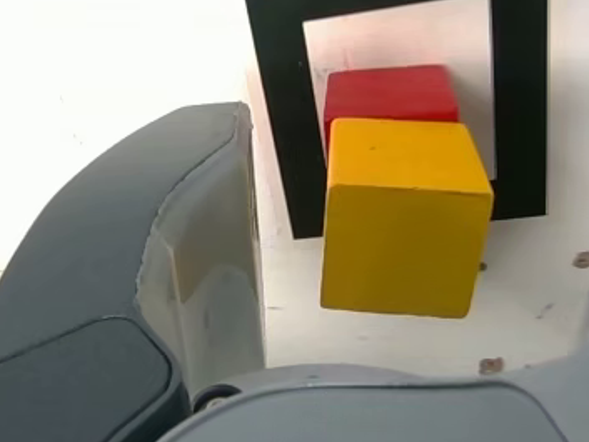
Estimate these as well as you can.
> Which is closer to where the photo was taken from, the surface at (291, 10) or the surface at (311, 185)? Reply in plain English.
Should be the surface at (291, 10).
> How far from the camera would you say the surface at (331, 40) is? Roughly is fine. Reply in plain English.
It's 22 centimeters away.
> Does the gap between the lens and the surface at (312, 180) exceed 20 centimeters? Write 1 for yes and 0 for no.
1
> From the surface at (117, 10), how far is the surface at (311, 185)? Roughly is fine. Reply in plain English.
About 10 centimeters.
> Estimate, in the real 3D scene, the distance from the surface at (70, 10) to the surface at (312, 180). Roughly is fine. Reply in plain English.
Somewhere around 11 centimeters.
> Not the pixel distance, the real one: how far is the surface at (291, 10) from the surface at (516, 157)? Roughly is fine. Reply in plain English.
~10 centimeters
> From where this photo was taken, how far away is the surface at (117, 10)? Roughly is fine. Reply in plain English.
That's 22 centimeters.
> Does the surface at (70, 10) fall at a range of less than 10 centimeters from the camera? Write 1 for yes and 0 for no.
0
